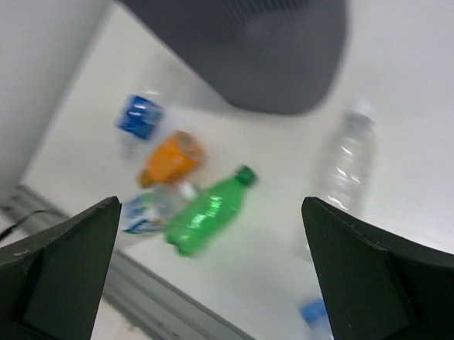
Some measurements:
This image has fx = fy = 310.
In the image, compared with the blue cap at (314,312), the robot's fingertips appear higher.
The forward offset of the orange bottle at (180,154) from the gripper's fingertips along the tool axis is 23 cm.
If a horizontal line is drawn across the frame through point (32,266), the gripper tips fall above it.
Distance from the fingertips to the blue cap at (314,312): 27 cm.
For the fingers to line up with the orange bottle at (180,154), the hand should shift 5 cm to the left.
